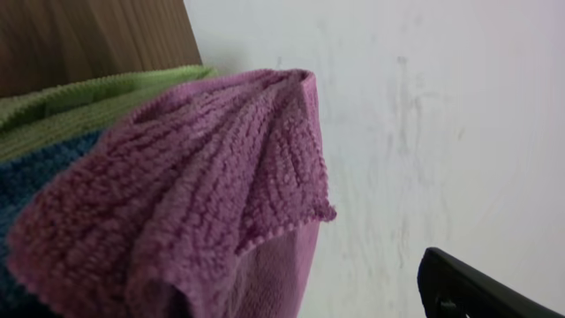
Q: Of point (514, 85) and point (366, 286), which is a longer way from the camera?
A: Point (366, 286)
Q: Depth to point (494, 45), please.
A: 19.7cm
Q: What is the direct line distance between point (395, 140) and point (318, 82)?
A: 8.0cm
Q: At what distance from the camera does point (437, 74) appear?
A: 21.1cm
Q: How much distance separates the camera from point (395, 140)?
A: 23.9cm
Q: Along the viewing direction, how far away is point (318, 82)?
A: 23.0cm
